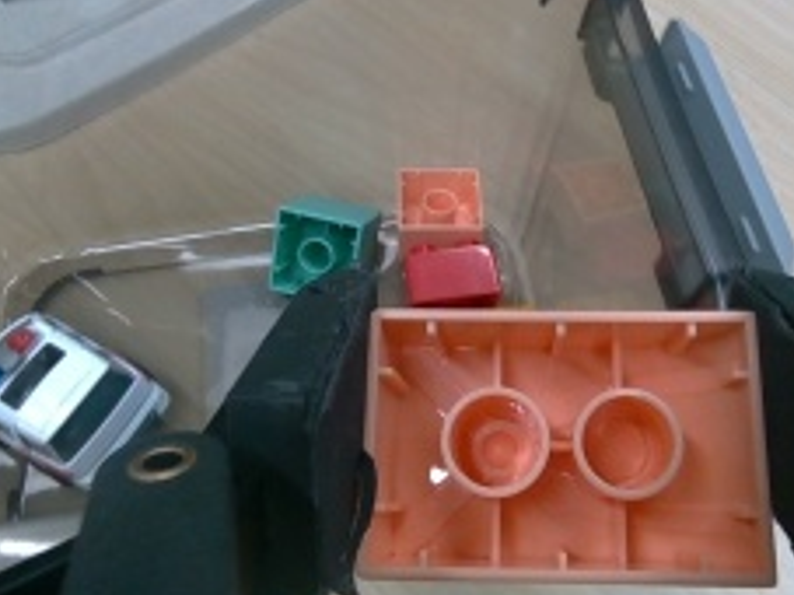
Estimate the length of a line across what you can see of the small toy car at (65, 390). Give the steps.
Real span ≈ 3.9 cm
Opposite edges: (24, 456), (95, 344)
Apparent span = √((95 - 24)² + (456 - 344)²) = 133 px
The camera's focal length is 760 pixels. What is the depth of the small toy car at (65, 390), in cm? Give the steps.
Distance = focal length · real span / apparent span = 760 · 3.9 / 133 = 22.3 cm
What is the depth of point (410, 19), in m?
0.241
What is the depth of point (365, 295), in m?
0.094
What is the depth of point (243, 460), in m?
0.071
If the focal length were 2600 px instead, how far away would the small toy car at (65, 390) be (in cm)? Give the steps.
Distance = focal length · real span / apparent span = 2600 · 3.9 / 133 = 76.2 cm
